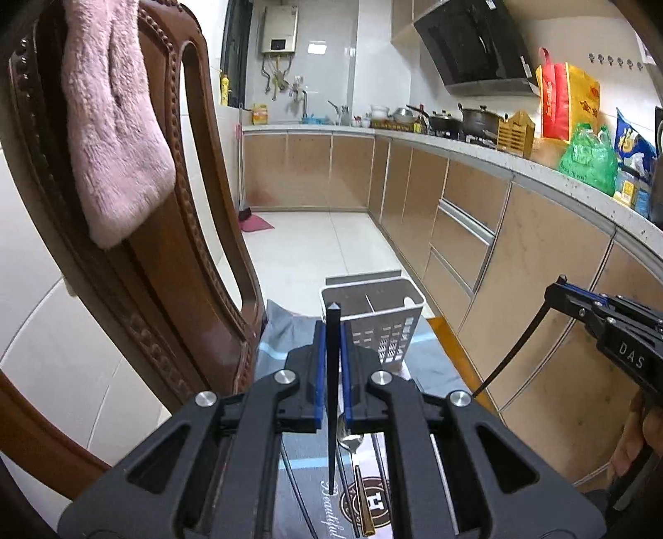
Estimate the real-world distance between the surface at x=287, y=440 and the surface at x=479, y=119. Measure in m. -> 1.484 m
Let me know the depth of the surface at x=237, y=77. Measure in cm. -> 176.7 cm
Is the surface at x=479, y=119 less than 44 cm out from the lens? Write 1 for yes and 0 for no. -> 0
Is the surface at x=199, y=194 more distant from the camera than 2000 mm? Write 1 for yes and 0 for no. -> 0
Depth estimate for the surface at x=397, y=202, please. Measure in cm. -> 158.9 cm
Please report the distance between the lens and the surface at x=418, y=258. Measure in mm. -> 1330 mm
